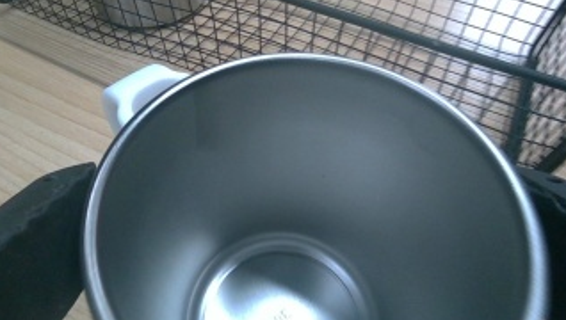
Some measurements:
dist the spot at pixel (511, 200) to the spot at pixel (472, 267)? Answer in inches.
0.6 in
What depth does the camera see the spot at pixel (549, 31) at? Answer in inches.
10.2 in
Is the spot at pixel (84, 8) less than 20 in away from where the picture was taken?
yes
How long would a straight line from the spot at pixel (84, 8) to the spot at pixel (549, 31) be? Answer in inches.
13.0 in
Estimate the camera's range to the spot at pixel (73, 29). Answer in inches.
10.7 in
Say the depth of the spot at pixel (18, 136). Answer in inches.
8.3 in
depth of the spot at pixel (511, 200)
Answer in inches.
2.9 in
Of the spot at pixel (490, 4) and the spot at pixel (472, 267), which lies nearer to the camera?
the spot at pixel (472, 267)
